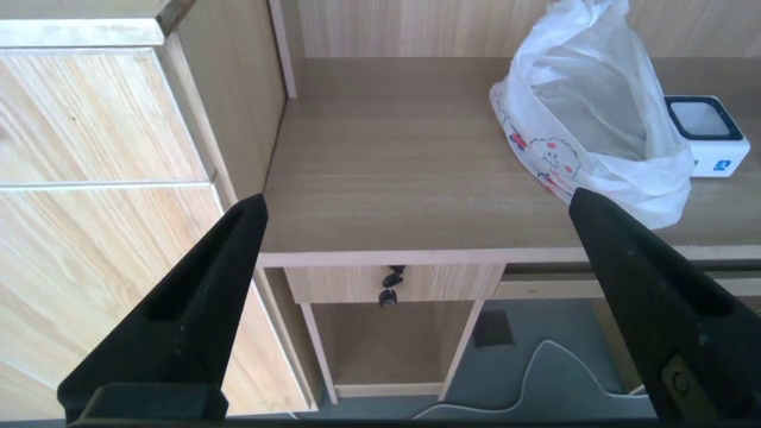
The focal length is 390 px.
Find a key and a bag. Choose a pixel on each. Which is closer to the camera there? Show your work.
Key: at (388, 283), depth ~ 50.5 cm
Bag: at (596, 107), depth ~ 62.4 cm
Compare the depths: 50.5 < 62.4
Answer: key
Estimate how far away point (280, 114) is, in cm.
61.0
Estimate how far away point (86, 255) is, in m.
0.456
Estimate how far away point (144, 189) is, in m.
0.381
